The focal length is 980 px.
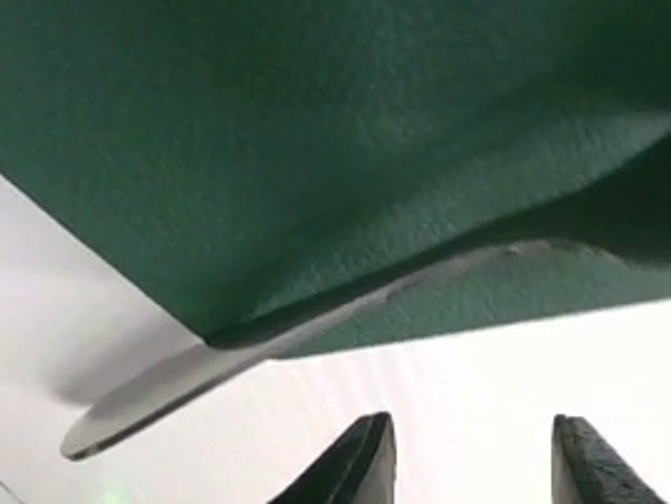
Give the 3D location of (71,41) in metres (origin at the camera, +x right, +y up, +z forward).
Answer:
(-0.029, 0.024, 0.118)

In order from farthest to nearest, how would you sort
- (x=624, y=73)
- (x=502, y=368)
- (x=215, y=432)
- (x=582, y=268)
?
(x=215, y=432)
(x=502, y=368)
(x=582, y=268)
(x=624, y=73)

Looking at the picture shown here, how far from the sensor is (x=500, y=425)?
19.0cm

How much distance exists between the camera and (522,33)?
0.106 m

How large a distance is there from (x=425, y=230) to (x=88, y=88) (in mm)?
47

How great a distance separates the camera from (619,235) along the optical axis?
0.107 meters

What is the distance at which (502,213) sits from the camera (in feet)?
0.435

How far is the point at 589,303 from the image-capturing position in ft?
0.485

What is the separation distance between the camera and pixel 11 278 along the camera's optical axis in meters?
0.165

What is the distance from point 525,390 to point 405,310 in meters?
0.035

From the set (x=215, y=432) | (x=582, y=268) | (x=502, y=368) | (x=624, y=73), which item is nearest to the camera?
(x=624, y=73)

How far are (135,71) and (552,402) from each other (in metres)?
0.099

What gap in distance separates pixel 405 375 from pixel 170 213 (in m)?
0.056

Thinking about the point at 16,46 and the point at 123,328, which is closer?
the point at 16,46

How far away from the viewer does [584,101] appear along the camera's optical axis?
11.3 cm

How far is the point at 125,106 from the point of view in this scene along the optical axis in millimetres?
126

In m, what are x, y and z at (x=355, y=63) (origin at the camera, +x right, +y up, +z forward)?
(0.003, 0.021, 0.114)

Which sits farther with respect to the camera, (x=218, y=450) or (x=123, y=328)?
(x=218, y=450)

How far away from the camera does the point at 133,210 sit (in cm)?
14.4

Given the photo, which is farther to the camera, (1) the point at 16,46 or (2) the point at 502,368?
(2) the point at 502,368

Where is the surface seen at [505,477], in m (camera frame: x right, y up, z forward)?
(0.038, -0.050, 0.212)

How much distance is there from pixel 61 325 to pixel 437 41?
0.315 ft

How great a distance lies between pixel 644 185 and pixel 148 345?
0.325ft
